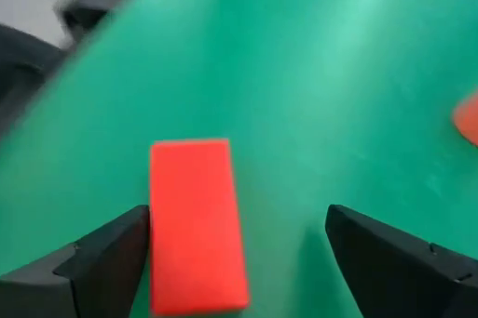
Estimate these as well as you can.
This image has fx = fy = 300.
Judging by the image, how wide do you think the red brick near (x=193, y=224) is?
Best guess: 3 cm.
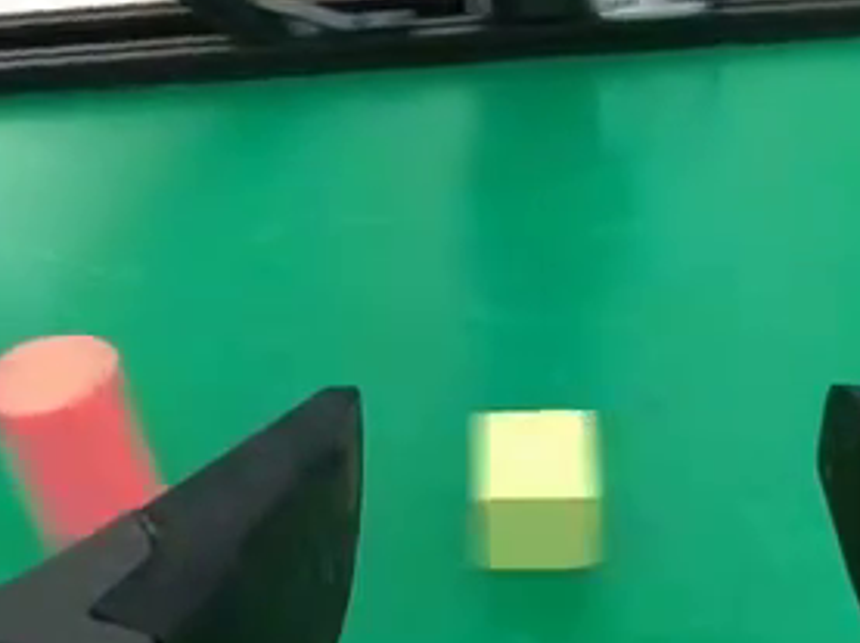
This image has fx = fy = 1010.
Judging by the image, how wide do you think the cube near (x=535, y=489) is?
Best guess: 3 cm.
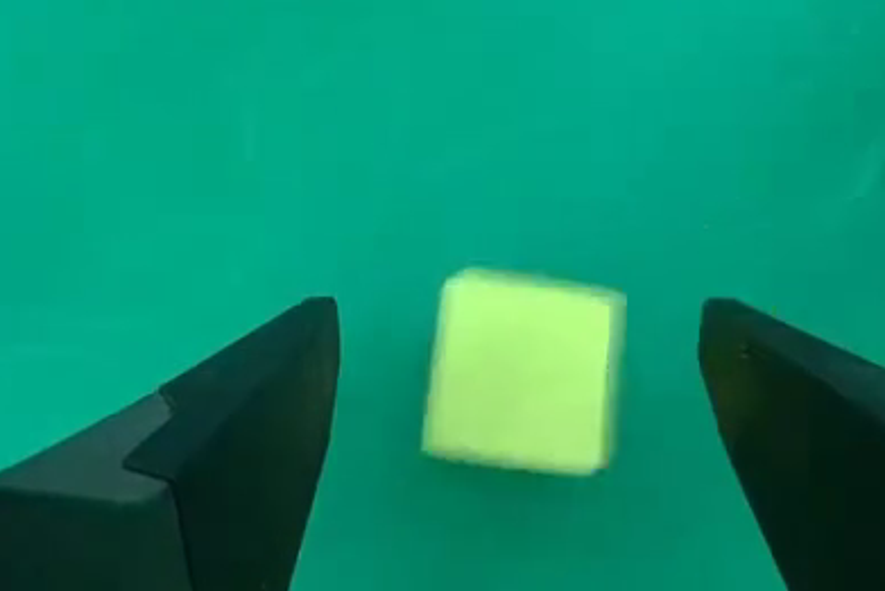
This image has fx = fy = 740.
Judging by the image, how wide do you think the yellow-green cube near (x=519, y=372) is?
Best guess: 3 cm.
